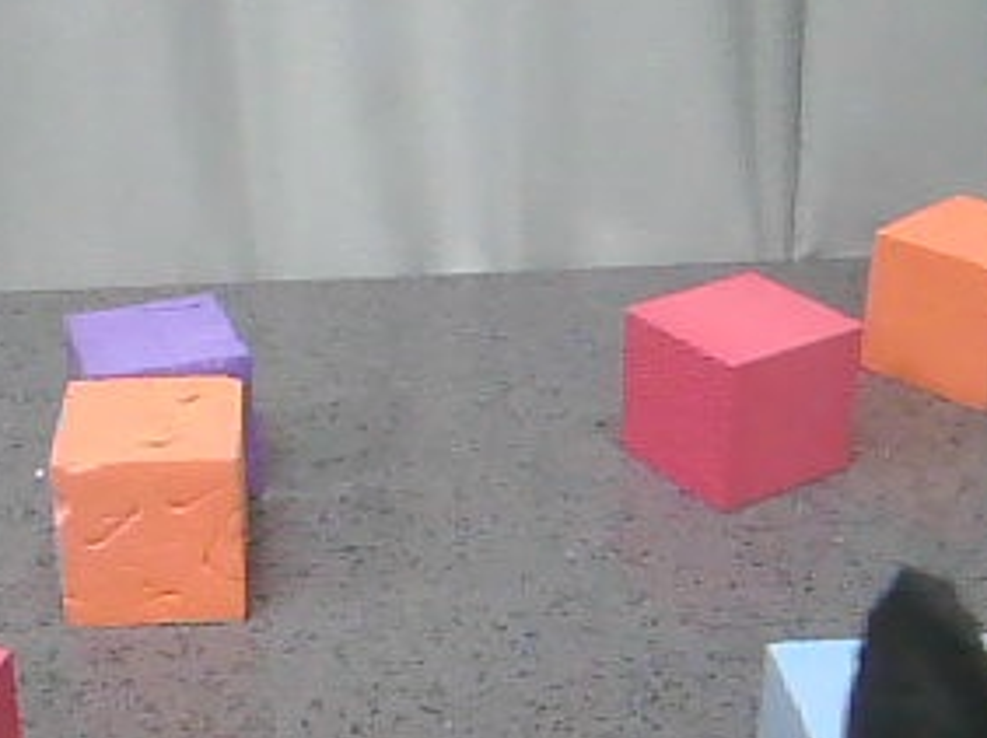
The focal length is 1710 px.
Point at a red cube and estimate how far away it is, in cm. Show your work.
Position in the image: (736, 365)
Endpoints: (628, 391), (855, 391)
Apparent span = 855 − 628 = 227 px
Actual span ≈ 8.2 cm
Distance from the camera = focal length × actual span / apparent span = 1710 × 8.2 / 227 = 61.8 cm
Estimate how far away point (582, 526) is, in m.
0.617
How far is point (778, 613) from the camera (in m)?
0.564
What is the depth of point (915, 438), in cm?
66.6
